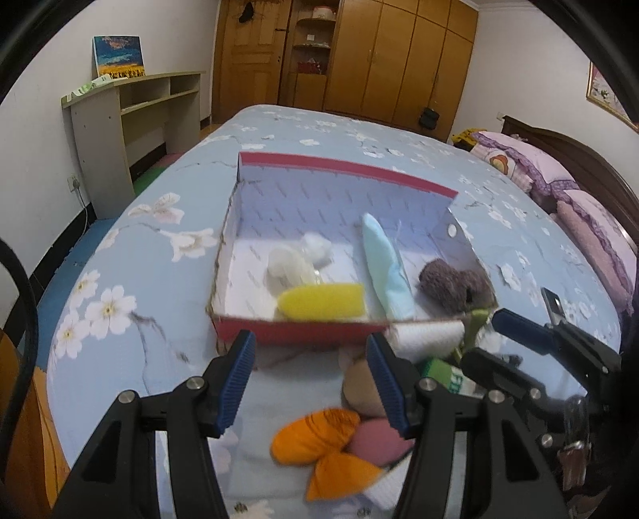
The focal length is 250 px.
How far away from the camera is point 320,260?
25.4 cm

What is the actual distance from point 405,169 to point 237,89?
9.947ft

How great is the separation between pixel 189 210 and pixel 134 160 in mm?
1691

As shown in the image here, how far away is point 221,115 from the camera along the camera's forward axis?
8.755 feet

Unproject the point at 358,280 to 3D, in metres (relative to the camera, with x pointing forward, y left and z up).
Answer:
(0.254, -0.051, -0.009)

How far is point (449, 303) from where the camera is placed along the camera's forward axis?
0.707 feet

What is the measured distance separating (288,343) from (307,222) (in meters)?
0.165

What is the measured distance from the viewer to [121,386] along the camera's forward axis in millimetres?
140

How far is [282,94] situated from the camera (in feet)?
8.072

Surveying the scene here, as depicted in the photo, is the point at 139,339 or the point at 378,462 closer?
the point at 378,462

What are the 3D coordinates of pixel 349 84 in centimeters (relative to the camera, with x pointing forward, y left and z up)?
(203.8, -43.5, 203.5)

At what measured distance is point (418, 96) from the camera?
2057 millimetres

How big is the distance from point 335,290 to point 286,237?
5.42 inches

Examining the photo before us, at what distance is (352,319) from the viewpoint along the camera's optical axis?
0.168 m

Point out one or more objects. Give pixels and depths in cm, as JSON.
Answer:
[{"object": "bed", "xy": [120, 254], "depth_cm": 22.9}, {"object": "red box", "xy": [303, 331], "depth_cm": 17.3}]

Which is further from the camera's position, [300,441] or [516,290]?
[516,290]

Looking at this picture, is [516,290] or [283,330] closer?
[283,330]

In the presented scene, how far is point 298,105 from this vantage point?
2374mm
